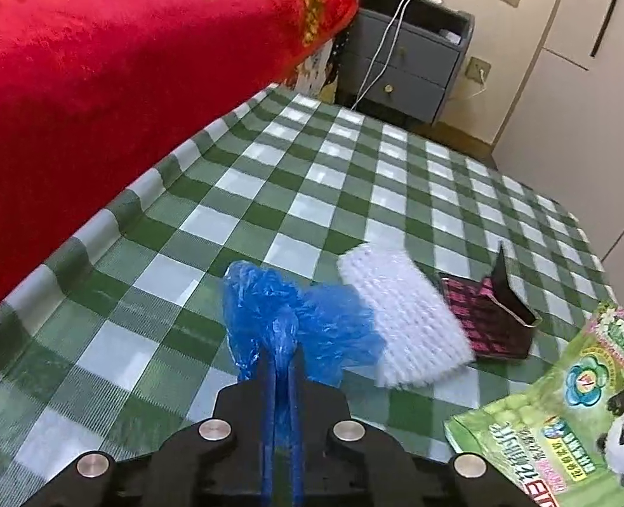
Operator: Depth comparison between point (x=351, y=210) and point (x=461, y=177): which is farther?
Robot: Point (x=461, y=177)
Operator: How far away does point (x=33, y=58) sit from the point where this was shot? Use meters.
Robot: 0.146 meters
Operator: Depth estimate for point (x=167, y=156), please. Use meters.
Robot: 0.275 meters
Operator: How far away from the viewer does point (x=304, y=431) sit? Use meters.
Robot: 0.079 meters
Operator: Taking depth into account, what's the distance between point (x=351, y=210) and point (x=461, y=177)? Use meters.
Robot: 0.200 meters
